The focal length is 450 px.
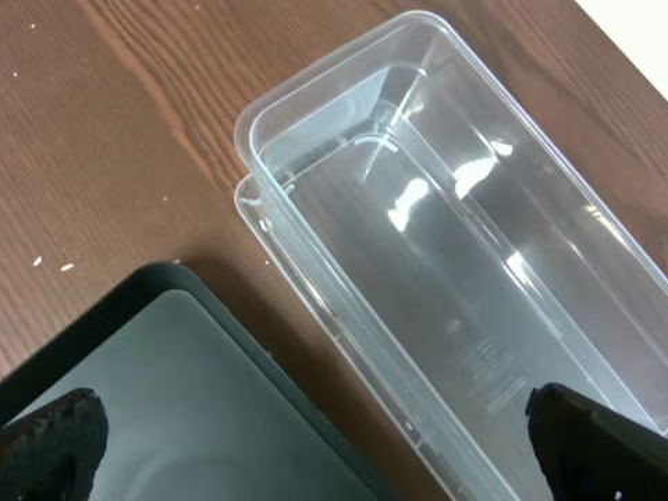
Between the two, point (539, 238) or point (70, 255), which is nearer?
point (70, 255)

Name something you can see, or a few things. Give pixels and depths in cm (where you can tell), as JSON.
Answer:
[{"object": "black tray", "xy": [187, 390], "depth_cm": 27.0}, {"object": "clear tub", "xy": [464, 251]}]

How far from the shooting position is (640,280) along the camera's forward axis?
0.339 metres

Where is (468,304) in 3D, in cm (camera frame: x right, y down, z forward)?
(9.1, 3.7, 31.3)

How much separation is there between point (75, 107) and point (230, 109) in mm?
106

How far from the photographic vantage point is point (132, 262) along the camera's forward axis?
0.934ft

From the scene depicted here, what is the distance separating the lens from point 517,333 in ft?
1.026

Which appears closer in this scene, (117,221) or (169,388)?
(169,388)

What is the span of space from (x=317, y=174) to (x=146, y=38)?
16.3 centimetres

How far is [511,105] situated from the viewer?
11.88 inches

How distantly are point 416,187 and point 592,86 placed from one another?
0.185 metres

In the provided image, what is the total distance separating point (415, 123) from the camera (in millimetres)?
338

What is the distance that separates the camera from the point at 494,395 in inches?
11.82

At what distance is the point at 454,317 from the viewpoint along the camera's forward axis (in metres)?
0.309

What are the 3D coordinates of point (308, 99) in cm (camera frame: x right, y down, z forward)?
(-1.3, -7.5, 22.4)

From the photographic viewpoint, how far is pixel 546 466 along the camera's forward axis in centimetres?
9.3

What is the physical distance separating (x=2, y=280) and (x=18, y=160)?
0.264ft

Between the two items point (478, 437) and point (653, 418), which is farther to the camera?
point (653, 418)
